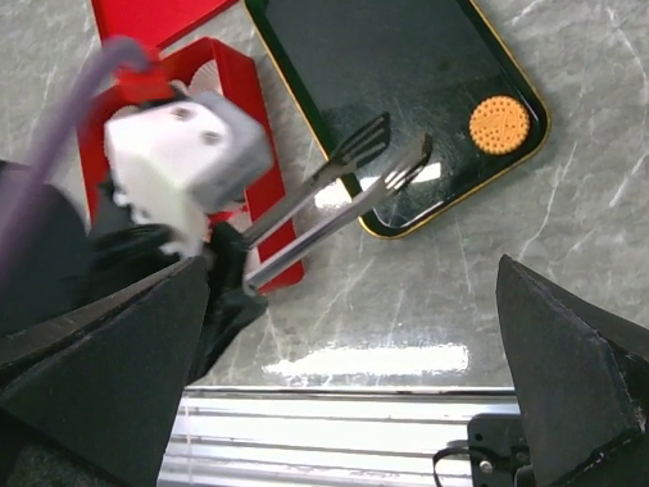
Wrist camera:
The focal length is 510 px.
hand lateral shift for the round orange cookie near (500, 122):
right 4 in
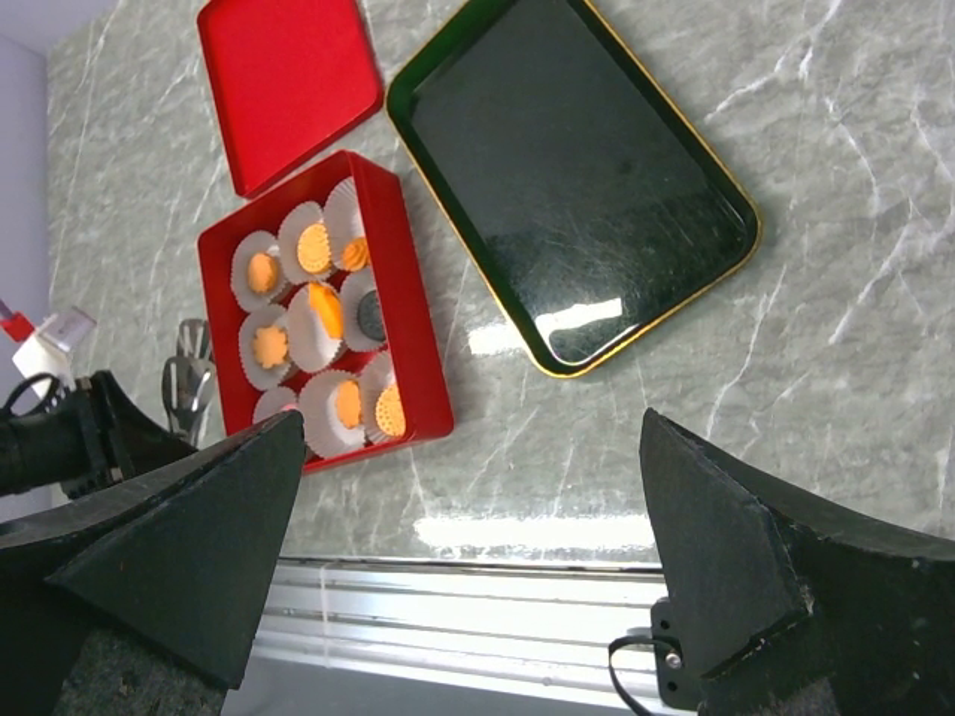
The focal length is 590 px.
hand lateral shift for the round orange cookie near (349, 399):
left 5 in
